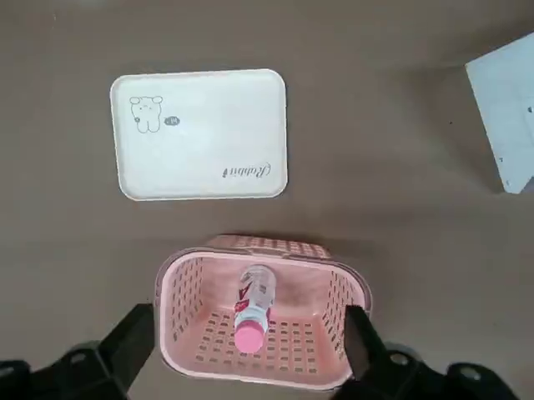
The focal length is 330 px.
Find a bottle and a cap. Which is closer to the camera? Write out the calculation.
Bottle: at (254, 303), depth ~ 46.3 cm
Cap: at (249, 335), depth ~ 41.9 cm
Comparison: 41.9 < 46.3
Closer to the camera: cap
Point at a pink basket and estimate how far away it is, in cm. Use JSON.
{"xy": [301, 354], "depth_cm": 53.0}
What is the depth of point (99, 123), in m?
0.586
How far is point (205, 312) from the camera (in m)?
0.611
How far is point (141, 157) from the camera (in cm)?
59.2
